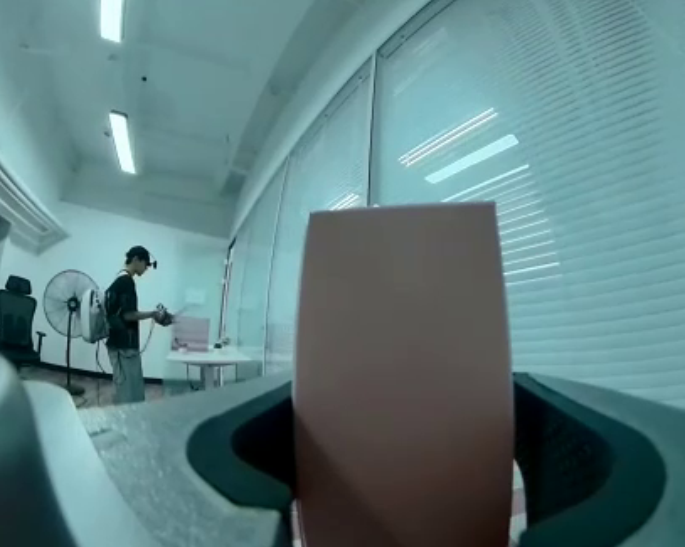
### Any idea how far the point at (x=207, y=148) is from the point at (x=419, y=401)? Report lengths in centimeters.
382.2 centimeters

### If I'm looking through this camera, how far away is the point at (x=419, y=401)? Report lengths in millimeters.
70 millimeters

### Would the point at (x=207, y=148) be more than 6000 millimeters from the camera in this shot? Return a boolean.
false

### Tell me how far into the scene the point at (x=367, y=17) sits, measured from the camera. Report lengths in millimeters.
1186 millimeters

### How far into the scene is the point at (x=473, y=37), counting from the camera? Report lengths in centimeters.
52.3 centimeters

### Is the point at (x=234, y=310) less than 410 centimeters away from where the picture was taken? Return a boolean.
true

